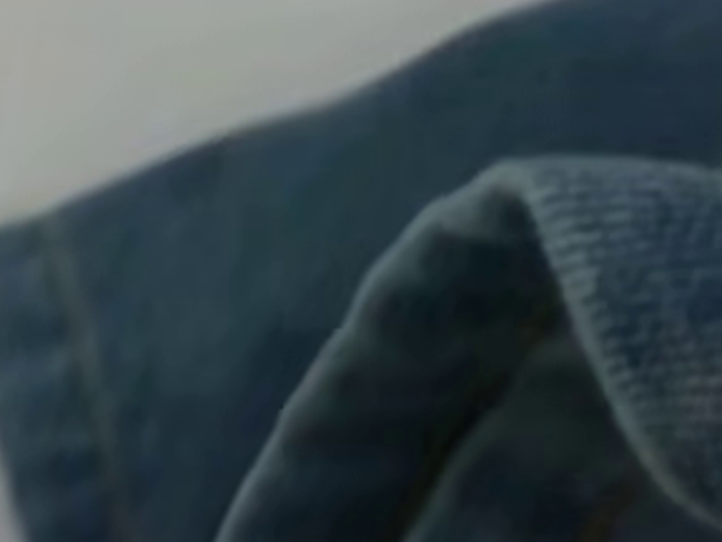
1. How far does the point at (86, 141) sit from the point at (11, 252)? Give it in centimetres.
2.3 cm
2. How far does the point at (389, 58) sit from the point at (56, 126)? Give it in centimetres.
5.6 cm
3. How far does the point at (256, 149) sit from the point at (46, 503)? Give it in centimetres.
6.6 cm
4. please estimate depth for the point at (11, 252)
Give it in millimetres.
240 mm
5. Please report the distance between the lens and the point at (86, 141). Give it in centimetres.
24.9 cm
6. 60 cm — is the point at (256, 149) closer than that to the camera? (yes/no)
Yes
